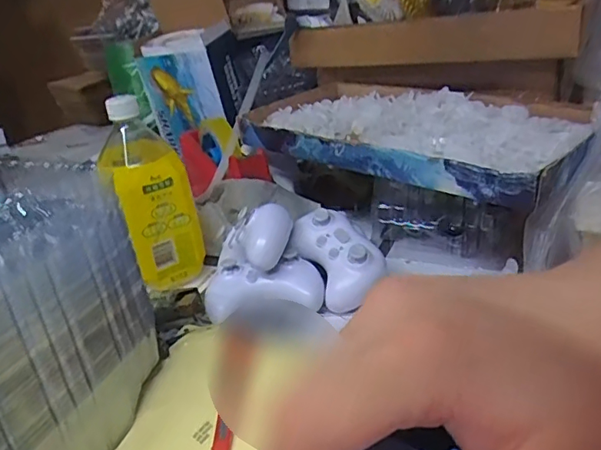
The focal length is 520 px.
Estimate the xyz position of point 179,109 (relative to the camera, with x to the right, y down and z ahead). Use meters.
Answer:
(-0.211, -0.201, 0.913)

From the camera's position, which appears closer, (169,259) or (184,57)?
(169,259)

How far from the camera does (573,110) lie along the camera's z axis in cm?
53.8

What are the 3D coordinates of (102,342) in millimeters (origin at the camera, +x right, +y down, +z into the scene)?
(-134, 80, 355)

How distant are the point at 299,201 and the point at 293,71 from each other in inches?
10.49

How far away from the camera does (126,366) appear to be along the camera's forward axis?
0.380m

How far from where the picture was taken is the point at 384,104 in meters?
0.663

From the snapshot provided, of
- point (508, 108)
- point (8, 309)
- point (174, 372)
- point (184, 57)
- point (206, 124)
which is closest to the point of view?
point (8, 309)

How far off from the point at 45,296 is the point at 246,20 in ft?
2.763

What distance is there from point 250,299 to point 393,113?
0.300 meters

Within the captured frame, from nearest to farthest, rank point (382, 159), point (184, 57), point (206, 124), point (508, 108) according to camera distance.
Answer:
point (382, 159) → point (508, 108) → point (206, 124) → point (184, 57)

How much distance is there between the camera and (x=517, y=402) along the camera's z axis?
118 mm

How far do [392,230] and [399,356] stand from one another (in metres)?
0.483

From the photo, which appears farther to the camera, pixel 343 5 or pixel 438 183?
pixel 343 5

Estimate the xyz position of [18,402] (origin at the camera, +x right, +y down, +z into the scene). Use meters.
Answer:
(-0.160, 0.101, 0.298)

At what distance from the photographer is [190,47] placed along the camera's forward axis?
33.16 inches

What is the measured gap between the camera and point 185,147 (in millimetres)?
718

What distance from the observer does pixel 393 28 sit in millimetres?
646

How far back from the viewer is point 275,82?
2.777 ft

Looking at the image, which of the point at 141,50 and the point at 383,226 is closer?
the point at 383,226

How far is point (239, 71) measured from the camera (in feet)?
2.925

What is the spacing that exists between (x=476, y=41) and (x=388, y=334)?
1.850 ft

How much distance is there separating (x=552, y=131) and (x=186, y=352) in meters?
0.400
